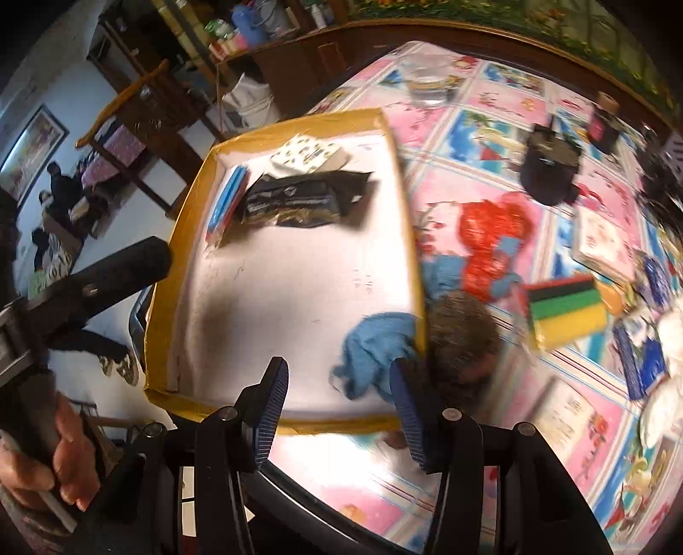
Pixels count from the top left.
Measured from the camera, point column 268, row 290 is 9.0 in away.
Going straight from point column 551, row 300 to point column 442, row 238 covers 4.3 in.
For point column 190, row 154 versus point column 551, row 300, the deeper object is point column 190, row 154.
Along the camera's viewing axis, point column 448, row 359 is 5.4 in out.
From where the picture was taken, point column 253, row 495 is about 6.6 in away.
